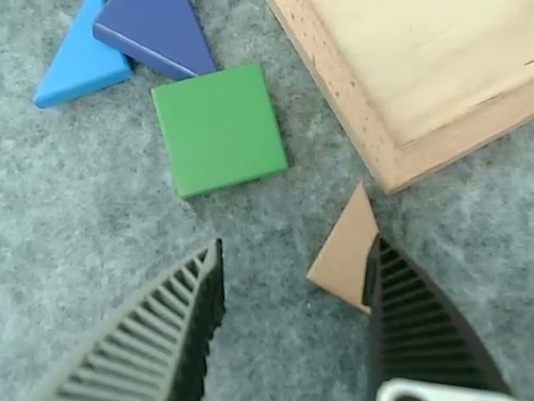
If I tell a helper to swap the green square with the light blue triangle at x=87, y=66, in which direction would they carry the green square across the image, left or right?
Left

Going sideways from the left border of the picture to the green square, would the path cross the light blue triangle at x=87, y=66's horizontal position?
Yes

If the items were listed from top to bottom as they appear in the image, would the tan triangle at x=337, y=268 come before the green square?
No

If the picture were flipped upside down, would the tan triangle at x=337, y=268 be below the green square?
No

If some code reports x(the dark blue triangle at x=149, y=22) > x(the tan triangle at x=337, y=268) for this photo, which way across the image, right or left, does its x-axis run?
Left

